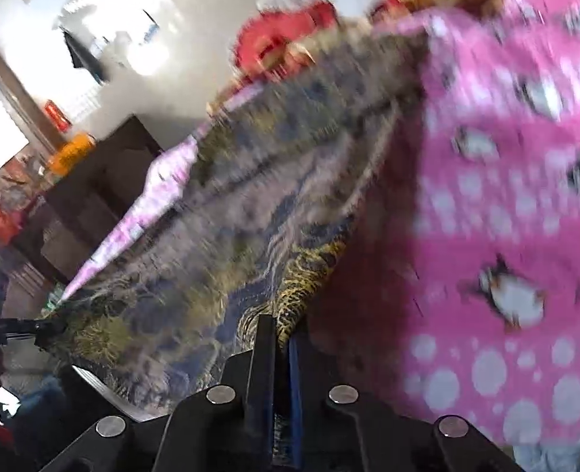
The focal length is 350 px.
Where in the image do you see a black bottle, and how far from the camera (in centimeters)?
I can't answer that: there isn't a black bottle in the photo.
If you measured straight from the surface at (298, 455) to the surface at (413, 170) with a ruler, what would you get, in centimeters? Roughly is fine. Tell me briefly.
About 25cm apart.
